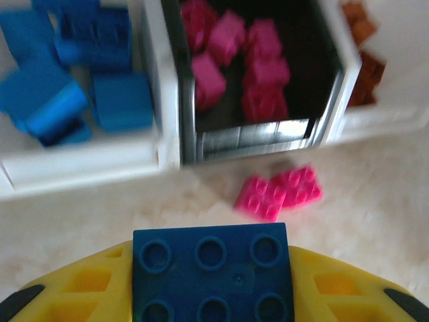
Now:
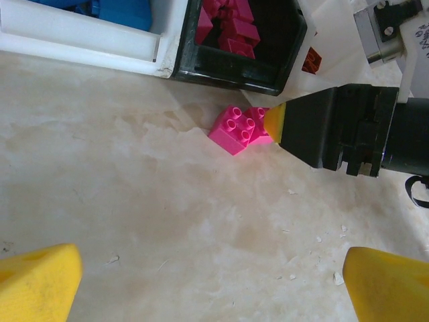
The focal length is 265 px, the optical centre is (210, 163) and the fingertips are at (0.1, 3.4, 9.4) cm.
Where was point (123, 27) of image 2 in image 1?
[118, 143]
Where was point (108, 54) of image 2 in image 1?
[110, 170]
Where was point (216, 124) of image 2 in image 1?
[240, 197]
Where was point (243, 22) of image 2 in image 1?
[267, 62]
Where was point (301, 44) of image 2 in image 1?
[340, 88]
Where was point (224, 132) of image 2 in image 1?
[247, 210]
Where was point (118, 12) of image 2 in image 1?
[119, 112]
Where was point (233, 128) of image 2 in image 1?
[256, 208]
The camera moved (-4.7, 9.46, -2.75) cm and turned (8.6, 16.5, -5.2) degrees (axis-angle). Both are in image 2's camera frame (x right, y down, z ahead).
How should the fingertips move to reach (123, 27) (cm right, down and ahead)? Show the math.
Match in image 1: (118, 143)
Lens distortion: small
Without the rotation = (118, 143) rotated by (-8.6, -16.5, 5.2) degrees = (21, 170)
Disparity in y = 170 − 27 = 143 px
Pixels from centre = 170 − 163 = 7 px
Depth = (focal length × move down − pixels from centre × move ahead) / disparity = (265 × 9.46 − 7 × (-2.75)) / 143 = (2506.9 − (-19.25)) / 143 = 2526.15 / 143 = 17.7 cm
Right of the camera = (x − centre x) × depth / focal length = (123 − 210) × 17.7 / 265 = -5.8 cm
Down from the camera = (y − centre y) × depth / focal length = (27 − 163) × 17.7 / 265 = -9.1 cm
Offset = (right, down, depth) − fingertips = (-5.8, -9.1, 17.7) − (0.1, 3.4, 9.4) = (-5.9, -12.5, 8.3) cm
If I closed now, would that point be between the fingertips? no
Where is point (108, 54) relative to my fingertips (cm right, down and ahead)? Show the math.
Match in image 1: (110, 170)
Lens distortion: small
Without the rotation = (110, 170) rotated by (-8.6, -16.5, 5.2) degrees = (4, 200)
Disparity in y = 200 − 54 = 146 px
Pixels from centre = 200 − 163 = 37 px
Depth = (focal length × move down − pixels from centre × move ahead) / disparity = (265 × 9.46 − 37 × (-2.75)) / 146 = (2506.9 − (-101.75)) / 146 = 2608.65 / 146 = 17.9 cm
Right of the camera = (x − centre x) × depth / focal length = (108 − 210) × 17.9 / 265 = -6.9 cm
Down from the camera = (y − centre y) × depth / focal length = (54 − 163) × 17.9 / 265 = -7.4 cm
Offset = (right, down, depth) − fingertips = (-6.9, -7.4, 17.9) − (0.1, 3.4, 9.4) = (-7.0, -10.8, 8.5) cm
If I closed now, would that point be between the fingertips? no
